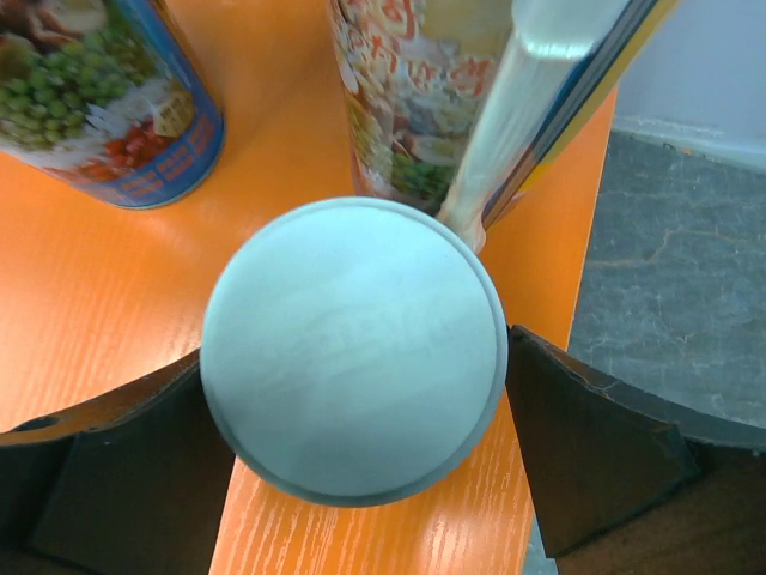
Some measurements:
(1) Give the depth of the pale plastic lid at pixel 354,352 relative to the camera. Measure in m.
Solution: 0.097
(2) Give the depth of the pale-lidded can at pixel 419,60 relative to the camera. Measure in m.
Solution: 0.071
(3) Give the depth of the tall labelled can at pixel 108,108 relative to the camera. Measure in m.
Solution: 0.128
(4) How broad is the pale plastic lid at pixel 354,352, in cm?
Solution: 6.4
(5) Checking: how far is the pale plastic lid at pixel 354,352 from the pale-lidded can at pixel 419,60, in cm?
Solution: 5.6
